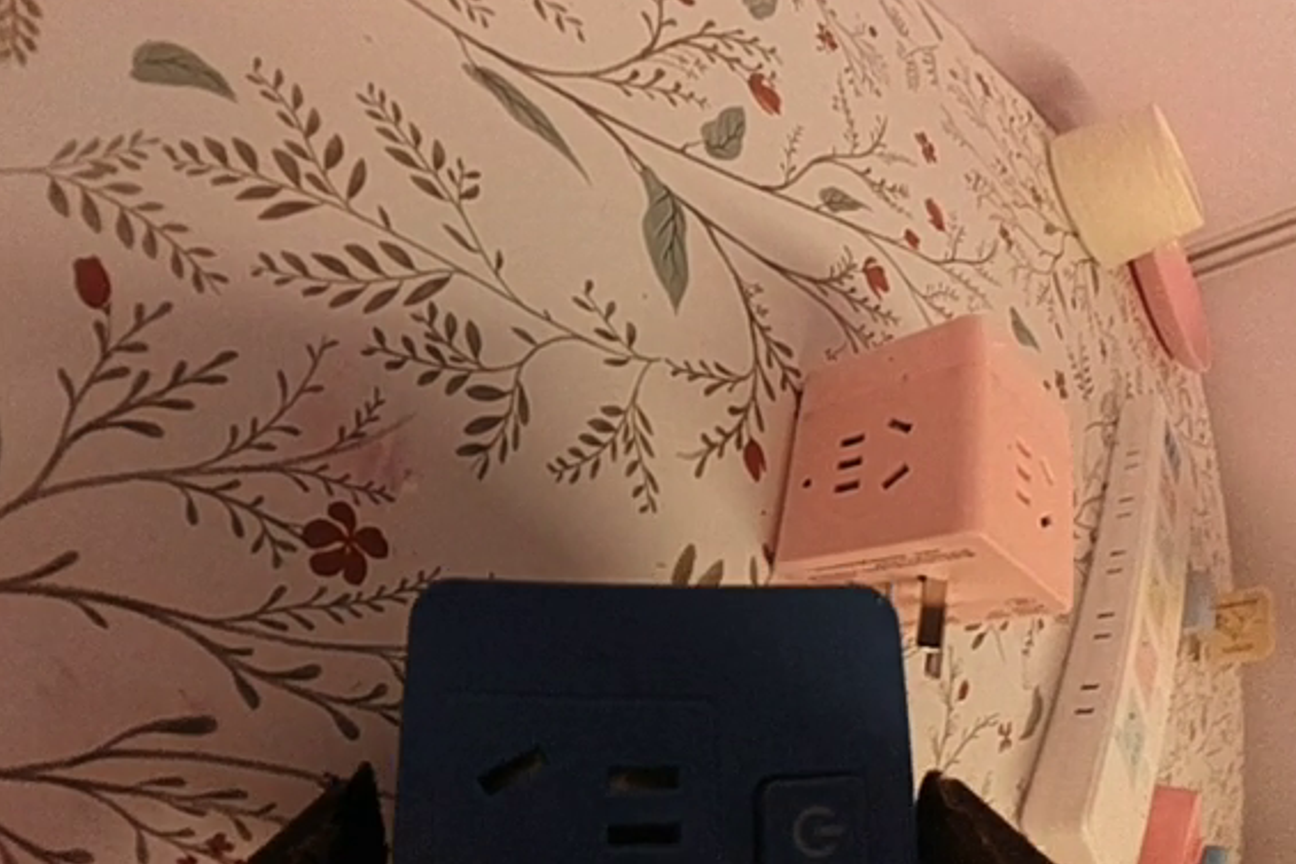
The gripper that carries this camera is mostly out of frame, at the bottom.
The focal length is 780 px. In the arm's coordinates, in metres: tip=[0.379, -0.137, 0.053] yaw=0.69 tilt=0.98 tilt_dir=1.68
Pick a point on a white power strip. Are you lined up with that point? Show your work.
White power strip: at (1092, 784)
Going straight down, the gripper lands at: (647, 826)
Error right in the image ≈ 0.232 m
Error up in the image ≈ -0.030 m (measured in the arm's xy plane; from this camera angle, the point appears above the landing spot)
Image right, in the arm's axes = (cos(yaw), sin(yaw)) = (cos(0.69), sin(0.69)) = (0.771, 0.637)
Image up, in the arm's axes = (-sin(yaw), cos(yaw)) = (-0.637, 0.771)
Move = error right × image right + error up × image up = 0.232 × (0.771, 0.637) + (-0.030) × (-0.637, 0.771) = (0.198, 0.125) m
New position = tip + move = (0.379, -0.137) + (0.198, 0.125) = (0.577, -0.012) m
Length of the move = √(0.198² + 0.125²) = 0.234 m
Lined up (within 0.02 m)? 0.234 ≥ 0.02, so no
